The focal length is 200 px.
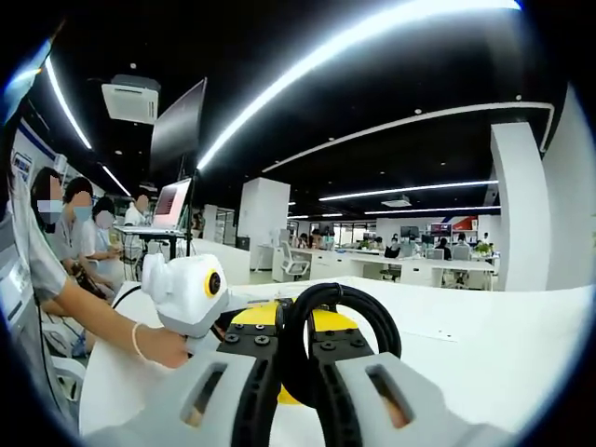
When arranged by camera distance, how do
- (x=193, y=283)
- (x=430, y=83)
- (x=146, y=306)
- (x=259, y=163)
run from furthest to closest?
1. (x=259, y=163)
2. (x=430, y=83)
3. (x=146, y=306)
4. (x=193, y=283)

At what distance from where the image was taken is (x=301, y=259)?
347.6 centimetres

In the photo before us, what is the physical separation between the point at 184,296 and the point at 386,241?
5.574 metres

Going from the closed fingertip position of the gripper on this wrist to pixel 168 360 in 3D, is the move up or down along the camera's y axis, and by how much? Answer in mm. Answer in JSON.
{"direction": "down", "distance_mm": 92}

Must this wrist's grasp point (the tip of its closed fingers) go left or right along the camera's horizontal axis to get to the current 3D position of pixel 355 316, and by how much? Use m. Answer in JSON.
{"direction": "right", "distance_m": 0.151}

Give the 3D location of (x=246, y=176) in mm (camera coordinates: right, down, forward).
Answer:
(-1415, -1284, 5333)

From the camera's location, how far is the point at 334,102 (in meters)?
2.291

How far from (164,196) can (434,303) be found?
135.3 centimetres

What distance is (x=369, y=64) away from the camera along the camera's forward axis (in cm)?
150.9

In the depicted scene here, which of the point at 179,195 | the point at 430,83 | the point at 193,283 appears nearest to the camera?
the point at 193,283

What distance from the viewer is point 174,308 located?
0.137m

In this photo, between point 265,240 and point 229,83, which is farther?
point 265,240

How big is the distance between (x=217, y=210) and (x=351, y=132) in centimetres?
410.5

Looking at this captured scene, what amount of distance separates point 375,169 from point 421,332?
13.707ft

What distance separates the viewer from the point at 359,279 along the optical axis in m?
1.043

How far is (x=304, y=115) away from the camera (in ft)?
8.756

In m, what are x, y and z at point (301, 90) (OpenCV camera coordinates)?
(0.062, -1.714, 2.161)

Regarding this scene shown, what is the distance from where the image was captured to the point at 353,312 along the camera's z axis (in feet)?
1.681

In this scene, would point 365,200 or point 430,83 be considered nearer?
point 430,83

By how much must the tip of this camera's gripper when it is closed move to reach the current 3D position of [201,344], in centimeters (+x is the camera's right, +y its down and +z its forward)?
(-9.6, 5.4, 0.9)

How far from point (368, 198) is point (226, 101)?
13.643 feet

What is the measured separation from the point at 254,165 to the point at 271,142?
1.219 meters

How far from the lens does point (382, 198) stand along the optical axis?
16.423 feet

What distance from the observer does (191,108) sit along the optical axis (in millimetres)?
678

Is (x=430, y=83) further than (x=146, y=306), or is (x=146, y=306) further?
(x=430, y=83)

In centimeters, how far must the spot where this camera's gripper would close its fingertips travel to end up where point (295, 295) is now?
47.4

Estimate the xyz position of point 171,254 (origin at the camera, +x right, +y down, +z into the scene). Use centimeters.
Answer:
(-66.4, 17.5, 88.8)
